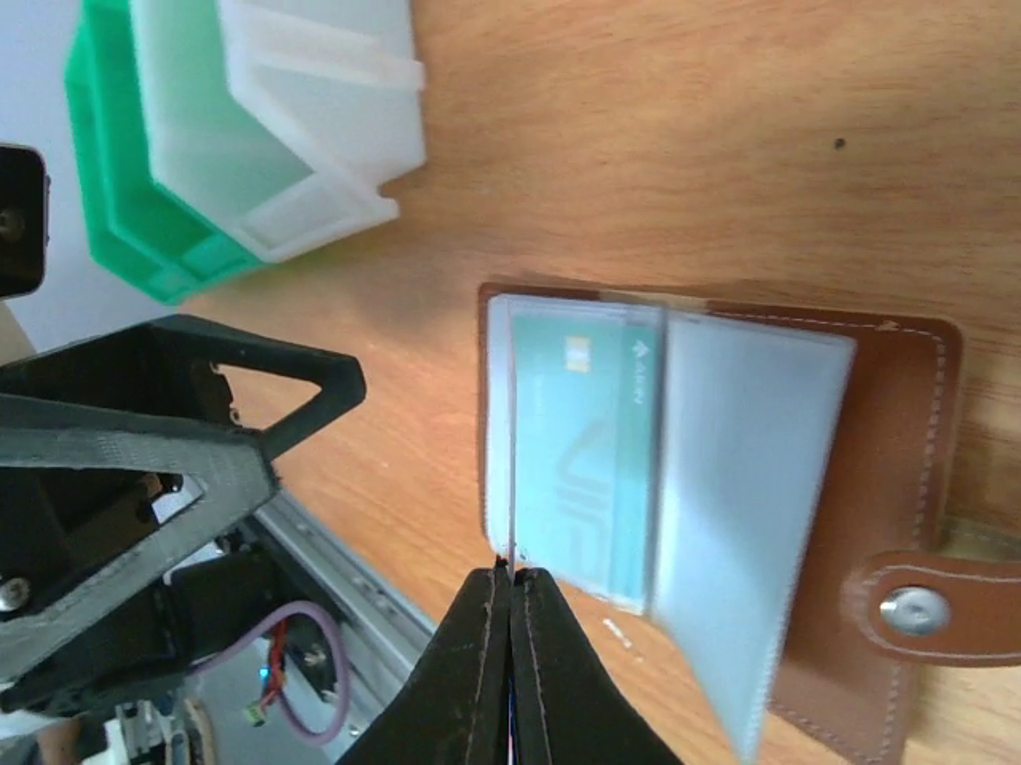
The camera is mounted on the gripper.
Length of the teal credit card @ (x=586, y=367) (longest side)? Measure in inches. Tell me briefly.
The real-world length of the teal credit card @ (x=586, y=367) comes to approximately 3.6in.

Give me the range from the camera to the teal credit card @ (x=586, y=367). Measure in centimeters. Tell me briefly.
From where the picture was taken, the teal credit card @ (x=586, y=367) is about 19.3cm away.

